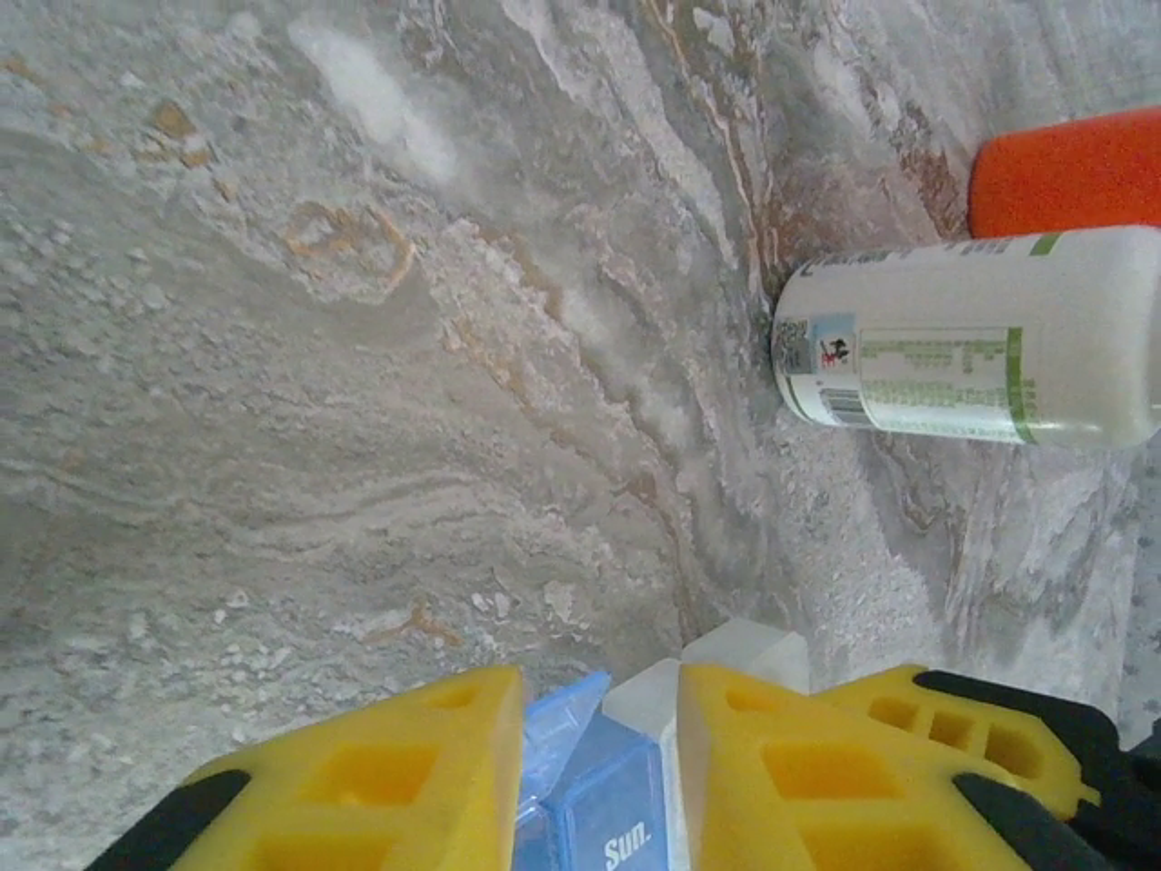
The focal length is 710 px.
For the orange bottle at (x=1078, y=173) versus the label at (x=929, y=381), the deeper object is the orange bottle.
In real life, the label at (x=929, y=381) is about six centimetres long.
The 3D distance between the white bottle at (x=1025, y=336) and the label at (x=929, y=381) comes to two centimetres.
